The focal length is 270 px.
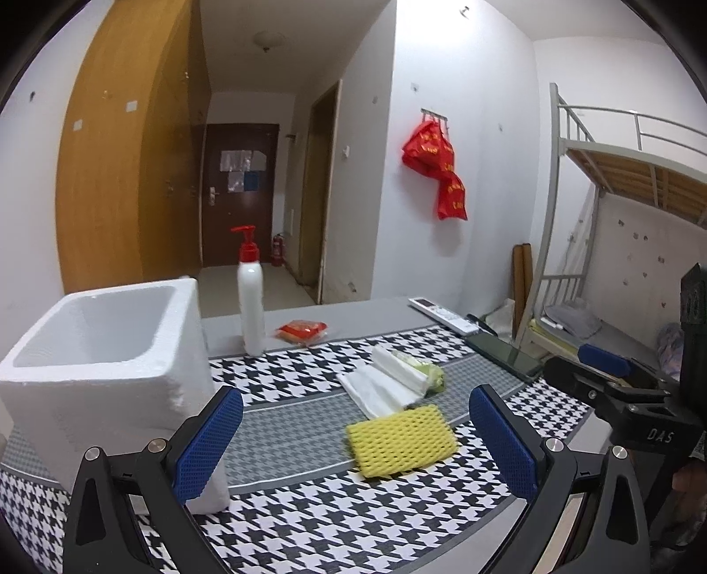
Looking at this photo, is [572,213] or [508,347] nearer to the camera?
[508,347]

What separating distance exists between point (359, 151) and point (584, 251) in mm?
1891

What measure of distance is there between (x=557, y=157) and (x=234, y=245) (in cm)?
377.7

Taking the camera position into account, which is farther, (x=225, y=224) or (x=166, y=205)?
(x=225, y=224)

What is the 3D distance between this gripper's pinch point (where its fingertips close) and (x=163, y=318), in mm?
147

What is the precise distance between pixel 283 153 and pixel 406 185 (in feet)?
9.00

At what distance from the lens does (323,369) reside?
1.318 feet

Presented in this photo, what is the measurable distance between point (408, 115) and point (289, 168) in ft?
8.13

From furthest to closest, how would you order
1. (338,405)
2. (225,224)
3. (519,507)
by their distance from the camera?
1. (225,224)
2. (338,405)
3. (519,507)

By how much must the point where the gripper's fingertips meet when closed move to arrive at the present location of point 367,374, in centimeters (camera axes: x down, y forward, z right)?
(5.9, 24.4, 1.8)

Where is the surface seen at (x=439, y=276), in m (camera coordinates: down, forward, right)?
(-0.207, 1.746, 0.558)

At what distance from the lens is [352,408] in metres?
0.33

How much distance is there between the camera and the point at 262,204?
137.06 inches

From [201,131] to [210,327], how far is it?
11.134ft

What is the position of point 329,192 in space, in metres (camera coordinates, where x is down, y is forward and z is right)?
(-0.917, 2.038, -0.209)

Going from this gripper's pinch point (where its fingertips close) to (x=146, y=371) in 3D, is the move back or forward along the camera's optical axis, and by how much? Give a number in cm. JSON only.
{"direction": "back", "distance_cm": 2.2}

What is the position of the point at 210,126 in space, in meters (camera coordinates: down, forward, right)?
(-2.459, 2.699, -1.969)

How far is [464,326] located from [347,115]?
1.82m

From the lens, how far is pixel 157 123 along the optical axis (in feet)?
3.16

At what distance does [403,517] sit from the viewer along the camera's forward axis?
0.19 m

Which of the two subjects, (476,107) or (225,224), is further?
(225,224)

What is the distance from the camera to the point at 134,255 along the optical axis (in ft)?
3.34

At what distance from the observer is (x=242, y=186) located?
326.1 centimetres

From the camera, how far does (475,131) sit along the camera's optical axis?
1430mm

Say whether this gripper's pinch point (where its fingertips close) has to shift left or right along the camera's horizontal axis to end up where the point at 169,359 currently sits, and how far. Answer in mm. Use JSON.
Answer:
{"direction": "left", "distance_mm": 102}

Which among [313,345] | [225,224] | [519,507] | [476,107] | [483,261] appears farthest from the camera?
[225,224]

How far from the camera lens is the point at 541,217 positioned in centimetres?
192.6
